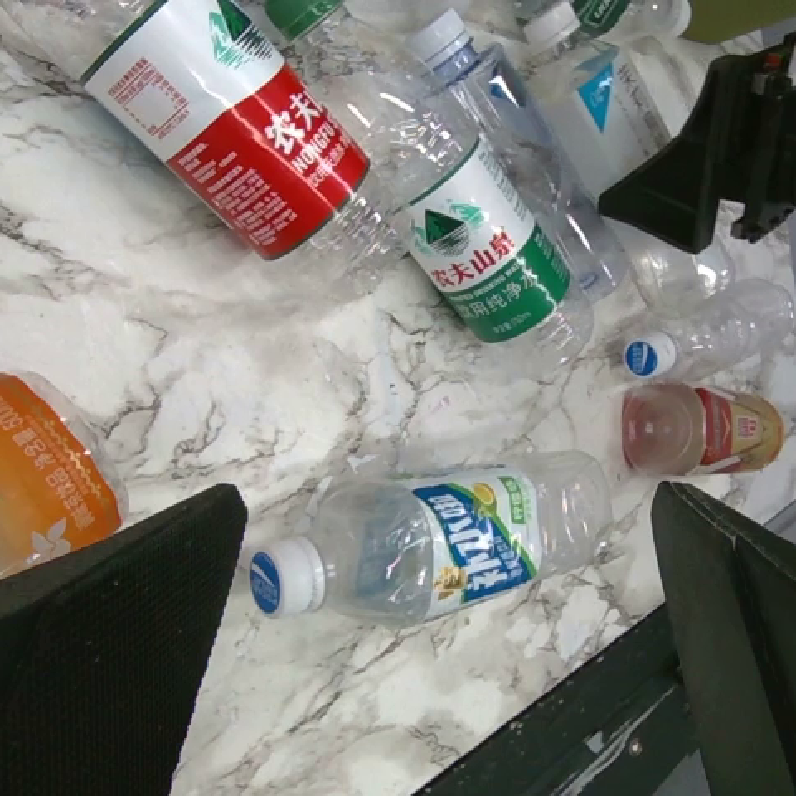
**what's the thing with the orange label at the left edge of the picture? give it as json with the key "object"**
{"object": "plastic bottle"}

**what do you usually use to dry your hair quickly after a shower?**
a hair dryer

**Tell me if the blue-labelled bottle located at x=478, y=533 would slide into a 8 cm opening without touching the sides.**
Yes

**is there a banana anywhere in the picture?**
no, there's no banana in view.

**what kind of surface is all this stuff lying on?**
it's a white surface with a grey and brown marble pattern.

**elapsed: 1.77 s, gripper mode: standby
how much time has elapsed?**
1.77 s

